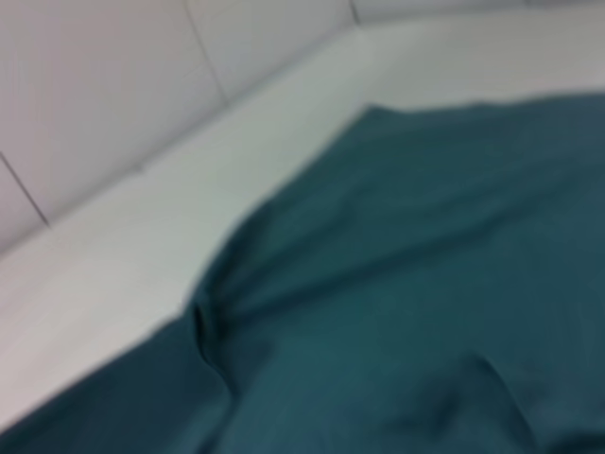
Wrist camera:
Comparing pixel <354, 130> with pixel <441, 376>, the nearer to the camera is pixel <441, 376>.
Comparing pixel <131, 117> with pixel <16, 93>, the nearer to the camera is pixel <16, 93>.
Comparing pixel <183, 264> with pixel <391, 64>, the nearer to the camera is pixel <183, 264>.
The direct distance between pixel <354, 130> and pixel <441, 376> works out to 46.0 cm.
Seen from the camera, pixel <134, 15> lies at a depth of 92.0 cm.
The distance of pixel <16, 93> from pixel <131, 117> is about 17.9 cm.
